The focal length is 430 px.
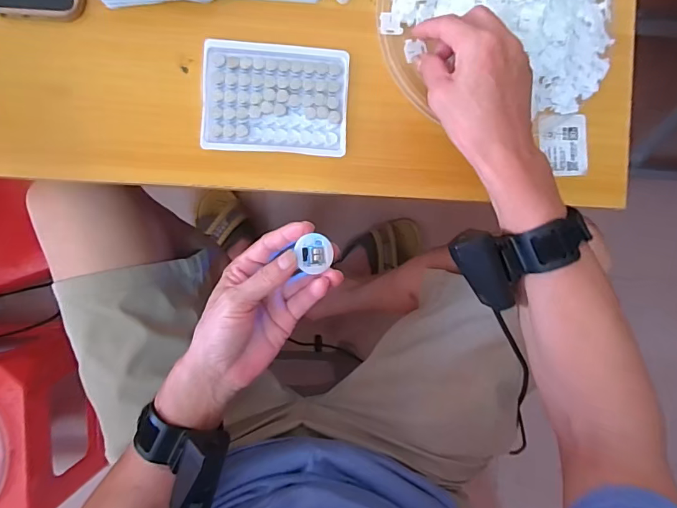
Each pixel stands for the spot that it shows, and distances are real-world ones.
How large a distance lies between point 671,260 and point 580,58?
0.82 meters

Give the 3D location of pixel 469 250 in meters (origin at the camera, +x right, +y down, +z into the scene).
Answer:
(0.106, -0.003, 0.361)

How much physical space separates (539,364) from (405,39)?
31.2 centimetres

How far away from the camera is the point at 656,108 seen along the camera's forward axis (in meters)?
0.83

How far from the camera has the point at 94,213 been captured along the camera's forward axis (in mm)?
427

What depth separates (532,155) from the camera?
348mm

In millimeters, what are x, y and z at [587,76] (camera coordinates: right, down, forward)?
(232, -167, 421)

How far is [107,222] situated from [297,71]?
0.803 ft

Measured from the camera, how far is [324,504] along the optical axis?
0.36 metres

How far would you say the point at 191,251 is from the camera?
52.2 centimetres

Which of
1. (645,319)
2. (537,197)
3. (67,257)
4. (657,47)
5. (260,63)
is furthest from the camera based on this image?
(645,319)

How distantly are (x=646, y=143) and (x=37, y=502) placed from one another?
3.857 ft

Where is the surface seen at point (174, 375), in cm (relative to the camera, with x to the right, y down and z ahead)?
(-13.6, 10.0, 34.9)

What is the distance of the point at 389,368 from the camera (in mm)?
502

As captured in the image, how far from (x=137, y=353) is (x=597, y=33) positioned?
1.757 feet

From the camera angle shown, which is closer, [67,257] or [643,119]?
[67,257]

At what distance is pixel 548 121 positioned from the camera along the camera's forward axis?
423 mm

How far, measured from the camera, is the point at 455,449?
0.45 metres

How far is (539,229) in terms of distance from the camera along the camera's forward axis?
0.34 metres

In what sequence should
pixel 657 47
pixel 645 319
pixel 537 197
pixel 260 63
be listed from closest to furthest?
pixel 537 197, pixel 260 63, pixel 657 47, pixel 645 319

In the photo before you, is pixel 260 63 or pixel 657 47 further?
pixel 657 47

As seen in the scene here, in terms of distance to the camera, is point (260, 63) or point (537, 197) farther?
point (260, 63)

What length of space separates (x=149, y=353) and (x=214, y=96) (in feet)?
0.85
